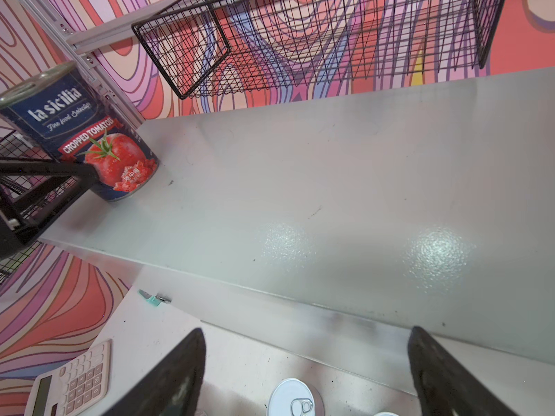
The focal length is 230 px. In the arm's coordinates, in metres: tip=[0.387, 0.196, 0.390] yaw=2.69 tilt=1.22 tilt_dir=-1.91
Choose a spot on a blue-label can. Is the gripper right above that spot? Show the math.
Blue-label can: pixel (53, 107)
Spot straight below the gripper: (315, 356)
Error right in the picture ≈ -0.205 m
Error up in the picture ≈ 0.174 m
Picture right, in the arm's axes = (cos(yaw), sin(yaw)) = (cos(2.69), sin(2.69)) = (-0.900, 0.436)
Picture up, in the arm's axes = (-sin(yaw), cos(yaw)) = (-0.436, -0.900)
Move = error right × picture right + error up × picture up = -0.205 × (-0.900, 0.436) + 0.174 × (-0.436, -0.900) = (0.109, -0.246) m
Goal = tip + move = (0.387, 0.196) + (0.109, -0.246) = (0.496, -0.050) m
Length of the move = √(0.109² + (-0.246)²) = 0.269 m
Lined up (within 0.02 m)? 0.269 ≥ 0.02, so no
